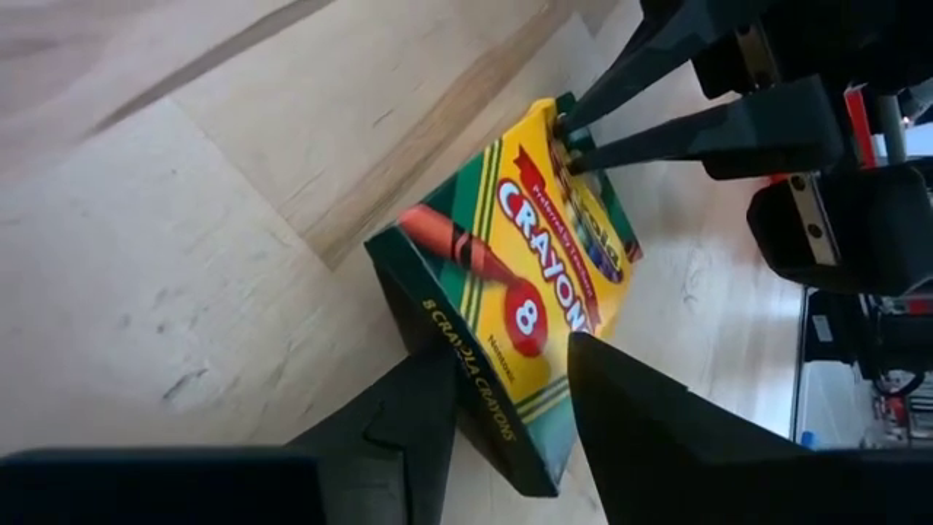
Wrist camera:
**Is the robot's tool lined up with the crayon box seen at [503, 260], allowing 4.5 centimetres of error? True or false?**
True

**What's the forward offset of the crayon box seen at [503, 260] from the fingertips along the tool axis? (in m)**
0.010 metres

